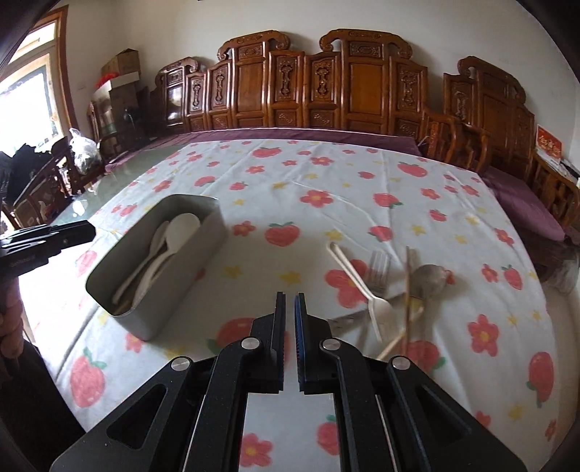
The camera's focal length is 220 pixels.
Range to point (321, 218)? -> 0.338m
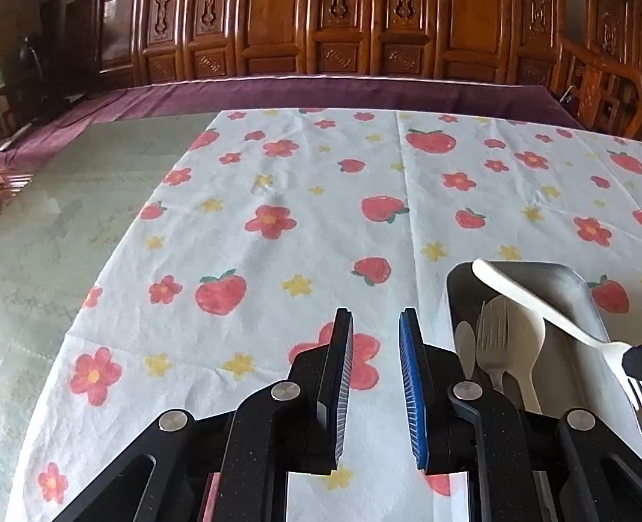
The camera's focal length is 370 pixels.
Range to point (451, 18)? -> 0.991m
